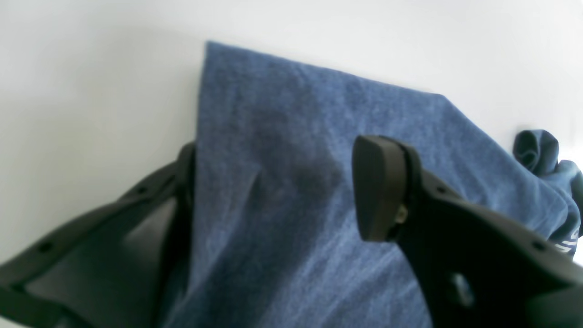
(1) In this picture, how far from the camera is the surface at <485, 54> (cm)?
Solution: Roughly 19.8 centimeters from the viewpoint.
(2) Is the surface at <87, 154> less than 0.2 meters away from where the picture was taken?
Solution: Yes
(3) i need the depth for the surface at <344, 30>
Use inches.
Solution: 5.4 inches.
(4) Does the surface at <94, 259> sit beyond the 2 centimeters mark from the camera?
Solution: Yes
